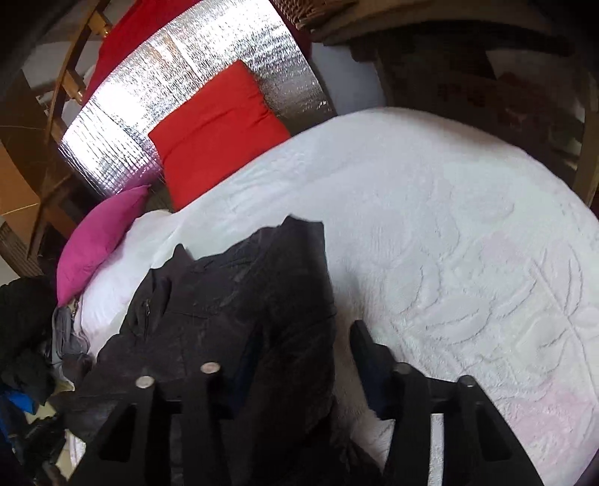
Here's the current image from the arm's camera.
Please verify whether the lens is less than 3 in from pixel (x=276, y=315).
no
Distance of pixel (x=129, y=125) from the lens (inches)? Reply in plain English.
Seen from the camera, pixel (x=129, y=125) lies at a depth of 21.7 in.
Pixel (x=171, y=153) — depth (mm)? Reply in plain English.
In camera coordinates, pixel (x=171, y=153) has a depth of 582 mm.
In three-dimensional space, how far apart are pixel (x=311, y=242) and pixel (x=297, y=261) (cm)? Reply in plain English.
Measured in 3D, the distance from pixel (x=311, y=242) to pixel (x=297, y=261) is 1.5 cm.
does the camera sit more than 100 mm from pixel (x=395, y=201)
yes
